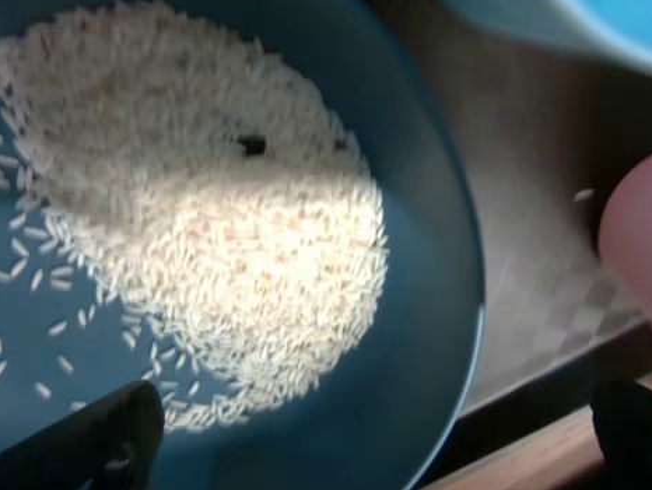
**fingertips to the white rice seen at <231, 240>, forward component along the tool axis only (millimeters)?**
Estimated 59 mm.

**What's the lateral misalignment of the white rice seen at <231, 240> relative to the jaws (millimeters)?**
Probably 46 mm left.

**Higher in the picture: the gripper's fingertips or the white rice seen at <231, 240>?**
In the picture, the white rice seen at <231, 240> appears higher than the gripper's fingertips.

